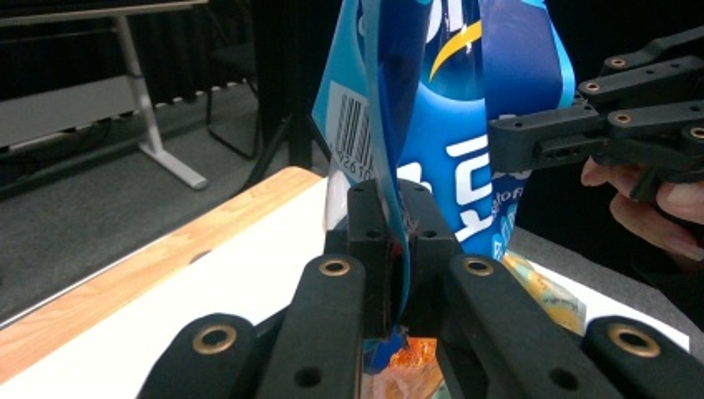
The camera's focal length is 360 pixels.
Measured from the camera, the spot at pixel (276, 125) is 1.531 meters away.
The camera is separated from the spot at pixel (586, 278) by 1.189 meters.
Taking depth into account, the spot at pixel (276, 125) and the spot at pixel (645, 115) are 1.492 meters apart.
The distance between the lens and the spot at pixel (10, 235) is 1.265 meters.
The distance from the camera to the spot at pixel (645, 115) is 0.131 meters.
